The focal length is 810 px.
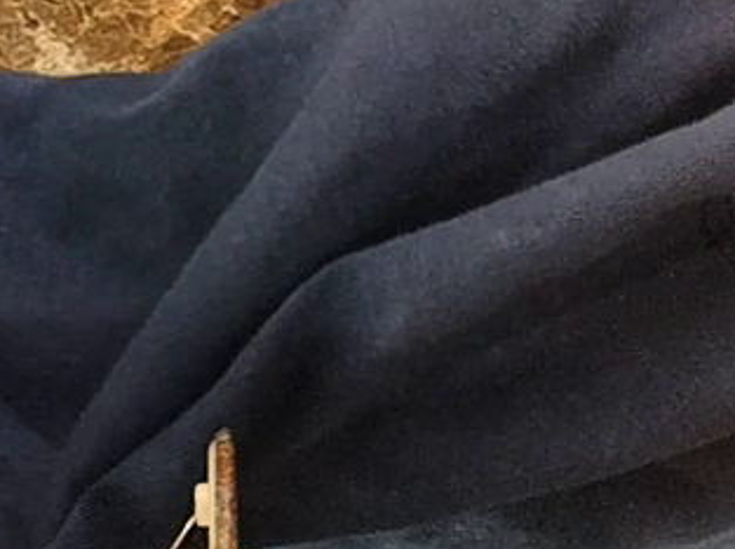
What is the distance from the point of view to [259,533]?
137mm

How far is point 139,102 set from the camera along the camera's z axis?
0.155m

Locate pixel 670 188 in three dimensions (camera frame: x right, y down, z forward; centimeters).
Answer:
(4.8, -1.2, 12.2)

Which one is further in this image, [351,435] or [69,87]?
[69,87]

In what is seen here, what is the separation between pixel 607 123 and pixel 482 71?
0.082 feet

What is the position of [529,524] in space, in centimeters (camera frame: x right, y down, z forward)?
(3.2, 4.8, 14.9)

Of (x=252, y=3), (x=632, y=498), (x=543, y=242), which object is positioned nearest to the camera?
(x=543, y=242)

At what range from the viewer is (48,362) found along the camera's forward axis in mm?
159

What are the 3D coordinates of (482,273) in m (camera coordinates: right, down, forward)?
(0.018, 0.000, 0.125)

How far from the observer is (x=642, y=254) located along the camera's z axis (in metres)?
0.132

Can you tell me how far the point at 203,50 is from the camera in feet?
0.501

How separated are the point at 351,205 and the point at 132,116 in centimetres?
5.2

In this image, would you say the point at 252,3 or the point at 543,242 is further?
the point at 252,3

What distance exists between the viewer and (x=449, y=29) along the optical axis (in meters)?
0.136

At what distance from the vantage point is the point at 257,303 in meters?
0.137

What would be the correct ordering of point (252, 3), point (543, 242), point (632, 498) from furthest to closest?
point (252, 3) → point (632, 498) → point (543, 242)

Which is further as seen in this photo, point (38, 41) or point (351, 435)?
point (38, 41)

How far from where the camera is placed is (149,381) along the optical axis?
5.40 inches

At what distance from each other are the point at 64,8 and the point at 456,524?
14.6 centimetres

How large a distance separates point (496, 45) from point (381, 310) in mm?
50

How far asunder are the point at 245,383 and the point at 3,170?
0.077 metres

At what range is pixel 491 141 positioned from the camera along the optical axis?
13.8 centimetres

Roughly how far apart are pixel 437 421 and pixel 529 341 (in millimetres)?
20
